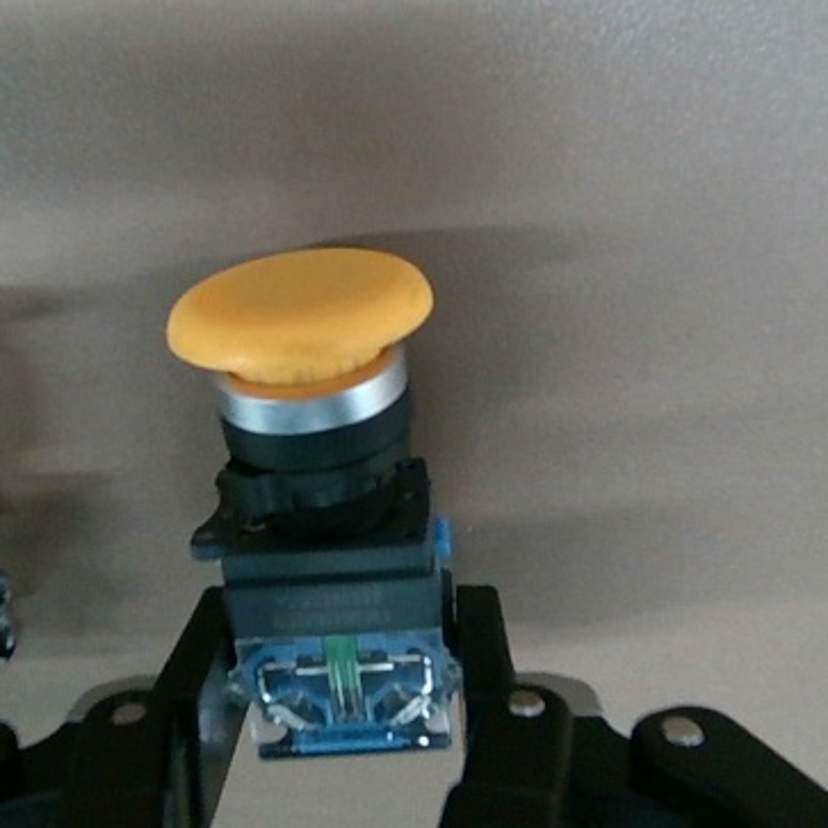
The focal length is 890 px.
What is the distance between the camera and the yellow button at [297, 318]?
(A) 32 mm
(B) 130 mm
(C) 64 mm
B
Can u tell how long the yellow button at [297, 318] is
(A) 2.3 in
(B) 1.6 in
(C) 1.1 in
B
